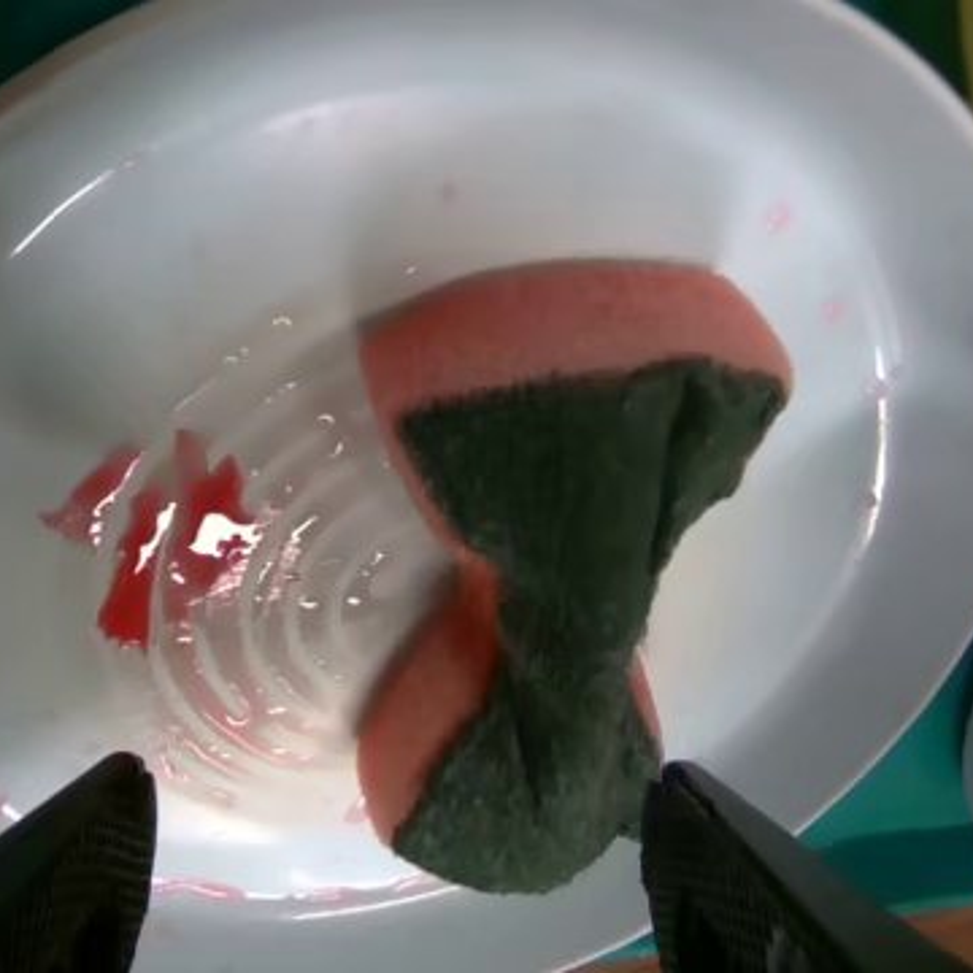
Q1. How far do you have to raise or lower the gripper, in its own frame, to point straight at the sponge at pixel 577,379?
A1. Nudge it 4.0 cm up.

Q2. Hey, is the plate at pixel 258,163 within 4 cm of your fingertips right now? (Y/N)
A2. N

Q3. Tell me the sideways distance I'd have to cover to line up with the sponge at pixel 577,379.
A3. About 2.0 cm to the right, I think.

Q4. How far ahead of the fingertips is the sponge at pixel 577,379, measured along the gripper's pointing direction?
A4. About 2.2 cm along the axis.

